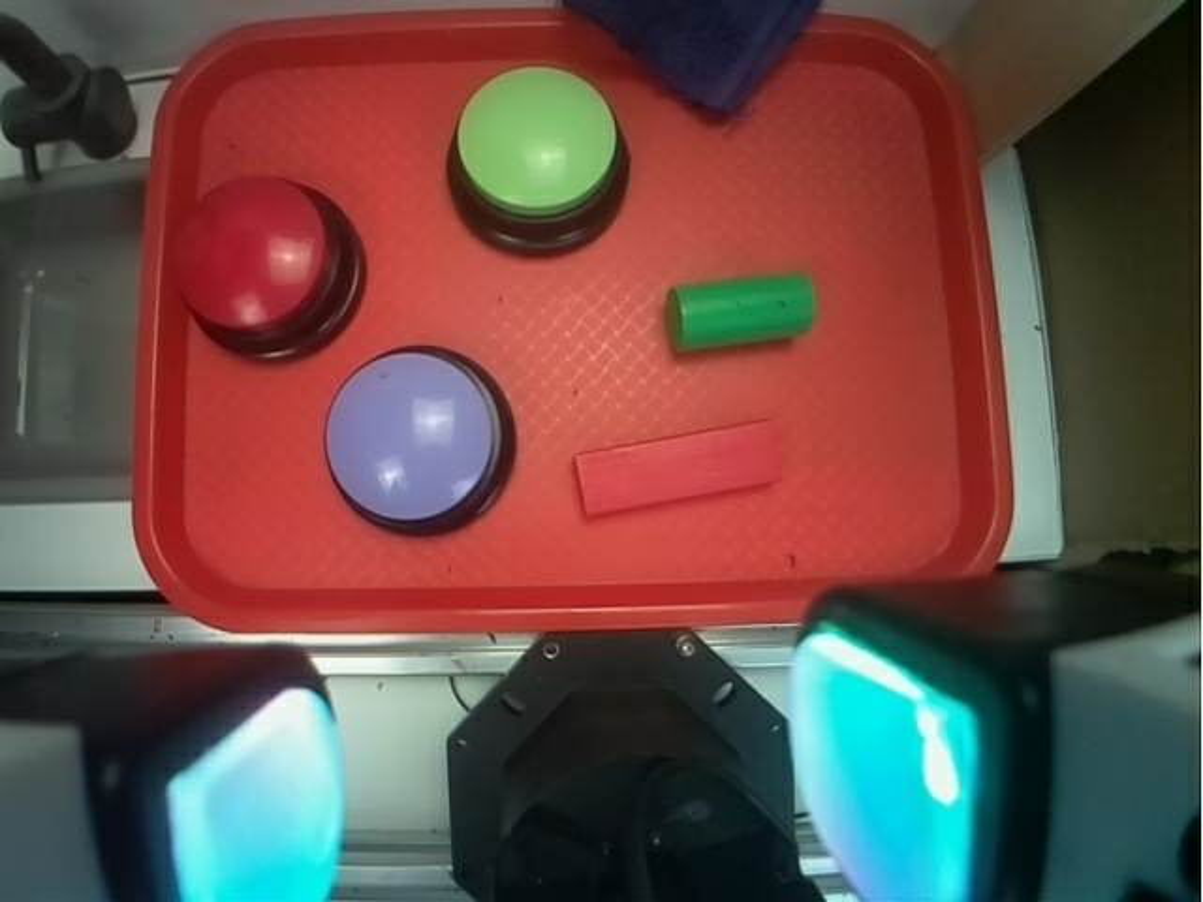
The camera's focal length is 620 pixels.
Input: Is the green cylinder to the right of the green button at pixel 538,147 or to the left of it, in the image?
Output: Right
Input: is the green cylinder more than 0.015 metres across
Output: Yes
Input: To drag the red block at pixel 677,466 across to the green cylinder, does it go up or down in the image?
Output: Up
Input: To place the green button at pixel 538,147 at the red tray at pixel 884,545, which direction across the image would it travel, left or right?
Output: Right
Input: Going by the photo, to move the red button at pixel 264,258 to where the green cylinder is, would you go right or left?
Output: Right
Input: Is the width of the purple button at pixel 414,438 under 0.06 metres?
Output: No
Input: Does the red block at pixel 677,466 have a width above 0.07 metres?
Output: No
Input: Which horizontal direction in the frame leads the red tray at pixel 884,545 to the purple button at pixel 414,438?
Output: Left
